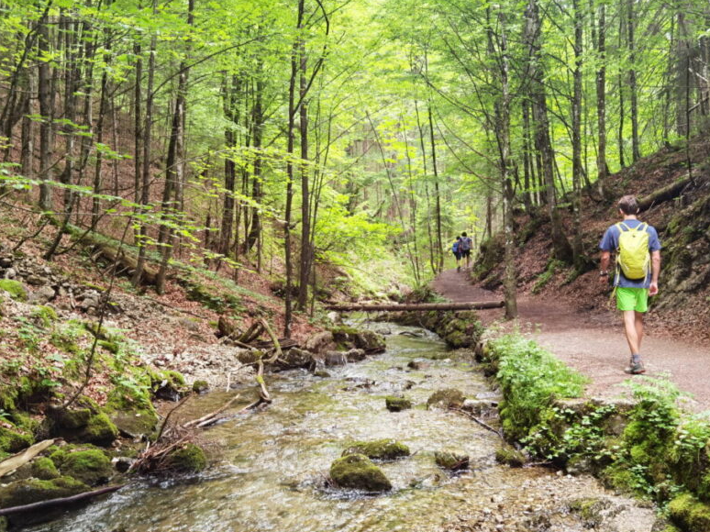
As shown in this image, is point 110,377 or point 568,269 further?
point 568,269

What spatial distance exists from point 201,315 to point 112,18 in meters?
8.96

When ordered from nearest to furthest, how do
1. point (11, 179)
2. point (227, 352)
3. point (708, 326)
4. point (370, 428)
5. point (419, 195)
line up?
point (11, 179), point (370, 428), point (708, 326), point (227, 352), point (419, 195)

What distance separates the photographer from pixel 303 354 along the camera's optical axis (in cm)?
1324

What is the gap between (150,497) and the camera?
18.1ft

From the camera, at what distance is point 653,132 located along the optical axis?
2182cm

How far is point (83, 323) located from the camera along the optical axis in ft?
31.4

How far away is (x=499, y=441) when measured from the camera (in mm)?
7179

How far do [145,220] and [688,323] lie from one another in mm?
10595

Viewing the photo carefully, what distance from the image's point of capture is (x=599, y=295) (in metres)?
15.1

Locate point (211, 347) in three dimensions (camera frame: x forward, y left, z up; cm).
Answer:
(1254, 384, -218)

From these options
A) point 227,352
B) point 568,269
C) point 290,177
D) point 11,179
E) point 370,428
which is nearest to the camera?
point 11,179

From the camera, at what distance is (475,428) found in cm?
783

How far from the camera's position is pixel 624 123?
86.7ft

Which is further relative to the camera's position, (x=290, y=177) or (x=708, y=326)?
(x=290, y=177)

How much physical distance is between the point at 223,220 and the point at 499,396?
14.2 meters

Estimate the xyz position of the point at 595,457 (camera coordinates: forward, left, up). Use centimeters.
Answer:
(553, -273, -219)

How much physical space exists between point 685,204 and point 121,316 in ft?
51.4

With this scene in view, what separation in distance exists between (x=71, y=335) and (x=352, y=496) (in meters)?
6.22

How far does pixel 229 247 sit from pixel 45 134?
8.81 metres

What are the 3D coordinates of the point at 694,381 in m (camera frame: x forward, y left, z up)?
(6.45, -4.40, -1.51)

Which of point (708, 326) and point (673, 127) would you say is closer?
point (708, 326)

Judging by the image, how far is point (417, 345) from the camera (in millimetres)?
17126
